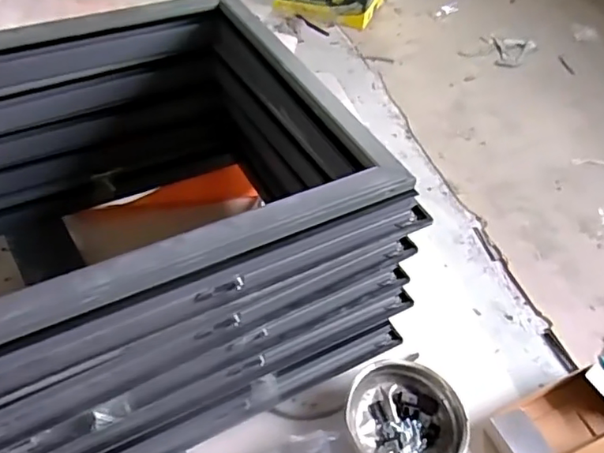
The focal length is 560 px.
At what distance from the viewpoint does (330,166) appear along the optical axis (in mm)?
759

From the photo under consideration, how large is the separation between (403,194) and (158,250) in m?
0.292

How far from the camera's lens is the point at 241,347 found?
731 millimetres

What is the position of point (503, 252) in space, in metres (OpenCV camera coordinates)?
(0.425, 0.055, 1.182)

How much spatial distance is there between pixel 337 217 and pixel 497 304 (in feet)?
1.988

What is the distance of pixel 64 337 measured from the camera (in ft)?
1.760

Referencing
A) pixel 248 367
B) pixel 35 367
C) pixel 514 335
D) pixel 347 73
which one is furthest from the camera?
pixel 347 73

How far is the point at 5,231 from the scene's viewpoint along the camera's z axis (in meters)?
1.024

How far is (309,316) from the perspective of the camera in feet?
2.513

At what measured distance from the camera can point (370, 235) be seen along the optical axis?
2.206 feet

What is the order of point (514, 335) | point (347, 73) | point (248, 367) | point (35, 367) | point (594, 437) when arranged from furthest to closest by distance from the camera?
point (347, 73) → point (514, 335) → point (594, 437) → point (248, 367) → point (35, 367)

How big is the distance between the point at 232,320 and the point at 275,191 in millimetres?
422

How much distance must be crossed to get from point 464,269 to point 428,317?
14.1 centimetres

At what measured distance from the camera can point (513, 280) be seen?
1.131m

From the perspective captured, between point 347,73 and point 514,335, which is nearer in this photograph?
point 514,335

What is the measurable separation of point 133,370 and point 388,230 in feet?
1.098

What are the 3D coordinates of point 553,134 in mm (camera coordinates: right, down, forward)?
(675, -248, 1492)

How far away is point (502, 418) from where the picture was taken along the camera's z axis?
87.2 cm

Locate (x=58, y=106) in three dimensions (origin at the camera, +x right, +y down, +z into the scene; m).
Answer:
(-0.414, -0.204, 0.955)

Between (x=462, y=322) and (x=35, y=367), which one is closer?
(x=35, y=367)

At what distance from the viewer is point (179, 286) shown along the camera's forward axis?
1.855 feet

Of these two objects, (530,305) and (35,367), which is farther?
(530,305)

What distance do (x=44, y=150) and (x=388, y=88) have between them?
938 millimetres
